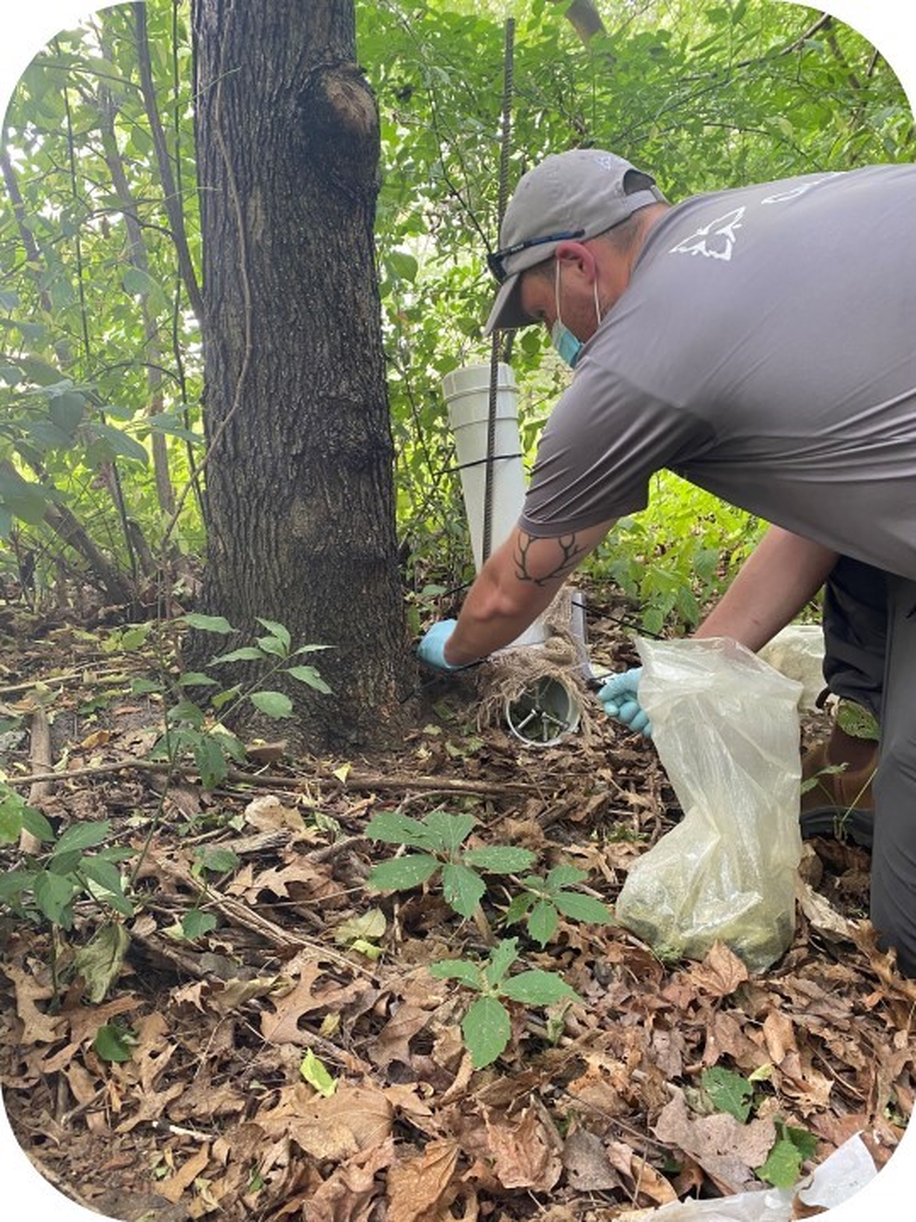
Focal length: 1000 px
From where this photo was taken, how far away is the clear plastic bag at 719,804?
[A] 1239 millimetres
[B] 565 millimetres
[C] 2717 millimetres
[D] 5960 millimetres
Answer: A
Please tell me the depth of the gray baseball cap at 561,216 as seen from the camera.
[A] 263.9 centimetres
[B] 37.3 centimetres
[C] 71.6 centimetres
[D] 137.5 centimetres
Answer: D
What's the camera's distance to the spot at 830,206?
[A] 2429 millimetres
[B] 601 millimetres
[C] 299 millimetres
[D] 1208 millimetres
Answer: D
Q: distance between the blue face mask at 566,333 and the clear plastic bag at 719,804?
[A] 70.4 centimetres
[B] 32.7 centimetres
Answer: A
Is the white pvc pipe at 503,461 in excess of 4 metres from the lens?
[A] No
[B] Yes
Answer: A
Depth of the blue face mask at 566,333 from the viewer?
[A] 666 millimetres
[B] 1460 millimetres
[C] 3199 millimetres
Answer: B
